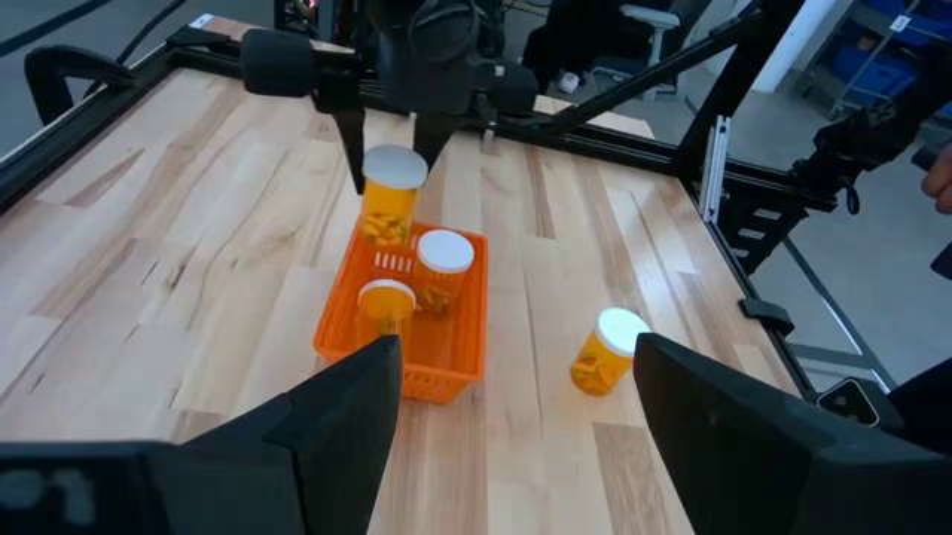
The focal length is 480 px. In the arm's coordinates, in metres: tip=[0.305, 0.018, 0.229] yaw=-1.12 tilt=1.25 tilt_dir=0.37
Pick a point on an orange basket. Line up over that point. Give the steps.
Orange basket: pixel (348, 314)
Going straight down, the gripper lands: below the picture
Gap right in the picture ≈ -0.068 m
Gap up in the picture ≈ 0.195 m
Picture right, in the arm's axes = (cos(yaw), sin(yaw)) = (cos(-1.12), sin(-1.12)) = (0.436, -0.900)
Picture up, in the arm's axes = (-sin(yaw), cos(yaw)) = (0.900, 0.436)
Move = gap right × picture right + gap up × picture up = -0.068 × (0.436, -0.900) + 0.195 × (0.900, 0.436) = (0.146, 0.146) m
New position = tip + move = (0.305, 0.018) + (0.146, 0.146) = (0.451, 0.164) m
Length of the move = √(0.146² + 0.146²) = 0.206 m
Lined up before the move (within 0.02 m)? 0.206 ≥ 0.02, so no
